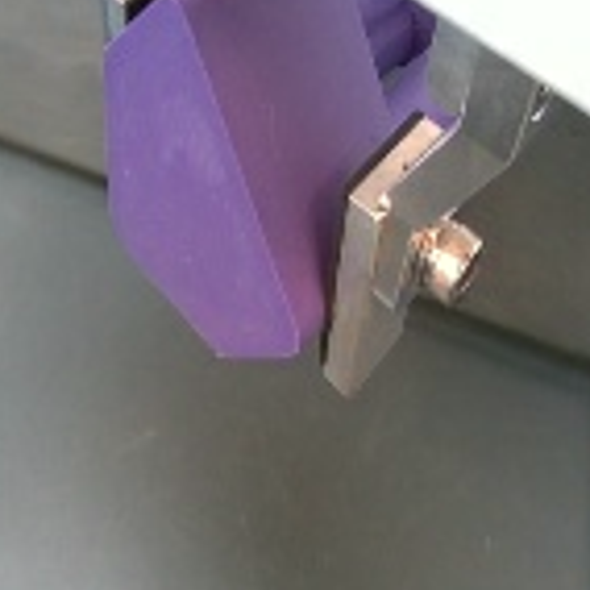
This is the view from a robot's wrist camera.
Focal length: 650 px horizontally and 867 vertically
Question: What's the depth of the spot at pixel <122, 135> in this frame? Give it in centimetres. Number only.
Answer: 13.6

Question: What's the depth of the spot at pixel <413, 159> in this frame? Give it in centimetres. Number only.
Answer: 11.1

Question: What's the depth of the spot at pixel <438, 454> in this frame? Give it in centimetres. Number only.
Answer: 25.7

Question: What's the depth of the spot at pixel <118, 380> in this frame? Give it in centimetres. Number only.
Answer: 25.7

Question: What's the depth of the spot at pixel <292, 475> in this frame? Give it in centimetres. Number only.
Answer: 24.4

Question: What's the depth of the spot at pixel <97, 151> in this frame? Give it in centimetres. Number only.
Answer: 30.8

